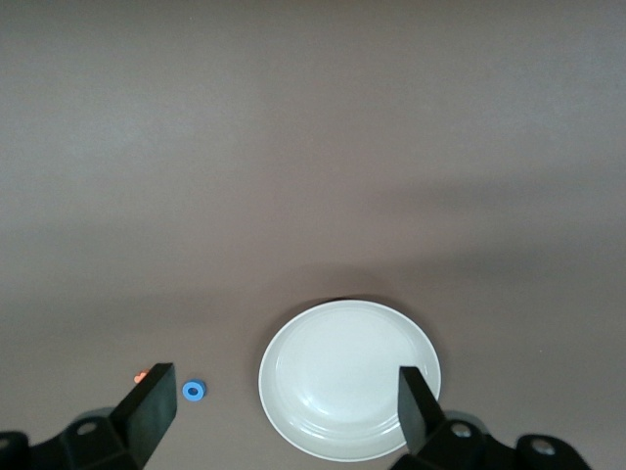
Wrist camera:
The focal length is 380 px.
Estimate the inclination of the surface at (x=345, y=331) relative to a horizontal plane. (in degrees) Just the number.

2

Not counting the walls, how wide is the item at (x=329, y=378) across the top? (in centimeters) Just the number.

18.9

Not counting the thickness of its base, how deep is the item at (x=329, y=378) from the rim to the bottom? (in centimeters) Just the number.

1.9

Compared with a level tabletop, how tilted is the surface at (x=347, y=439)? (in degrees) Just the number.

24

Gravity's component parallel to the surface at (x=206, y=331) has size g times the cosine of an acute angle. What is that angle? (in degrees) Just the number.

90

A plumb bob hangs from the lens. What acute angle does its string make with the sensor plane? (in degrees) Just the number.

78

